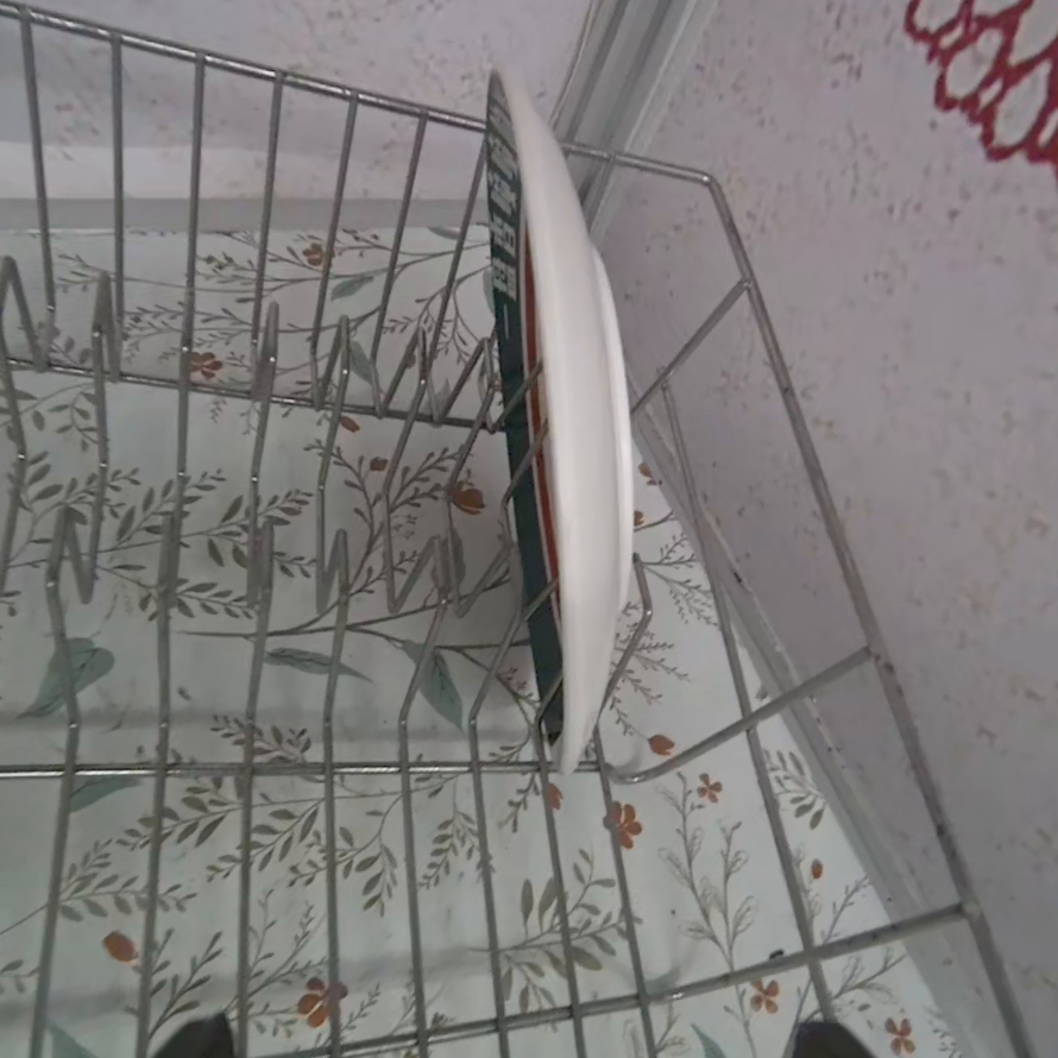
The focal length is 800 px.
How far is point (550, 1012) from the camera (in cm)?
27.7
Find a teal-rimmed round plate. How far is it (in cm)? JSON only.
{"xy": [575, 414], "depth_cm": 17.4}
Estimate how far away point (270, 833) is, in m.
0.274
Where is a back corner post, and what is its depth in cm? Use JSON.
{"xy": [629, 30], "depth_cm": 42.2}
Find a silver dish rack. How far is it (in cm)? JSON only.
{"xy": [175, 770], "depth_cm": 26.7}
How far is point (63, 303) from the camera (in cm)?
34.1
